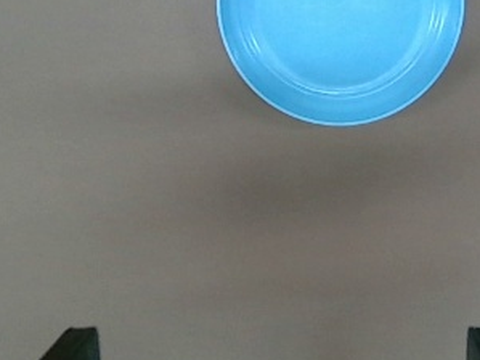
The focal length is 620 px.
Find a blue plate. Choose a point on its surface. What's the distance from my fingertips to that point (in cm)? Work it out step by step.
Where the fingertips would meet: pixel (285, 340), depth ~ 16.4 cm
Blue plate: pixel (341, 4), depth ~ 51.5 cm
Ahead = object depth - fingertip depth = 51.5 - 16.4 = 35.1 cm
Right of the fingertips ~ 2.4 cm
Down from the fingertips ~ -14.6 cm
Straight-line distance = sqrt(ahead**2 + right**2 + down**2) = sqrt(35.1**2 + 2.4**2 + (-14.6)**2) = 38.1 cm
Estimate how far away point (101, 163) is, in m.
0.548
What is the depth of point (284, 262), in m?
0.577
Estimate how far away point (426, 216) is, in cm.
56.9
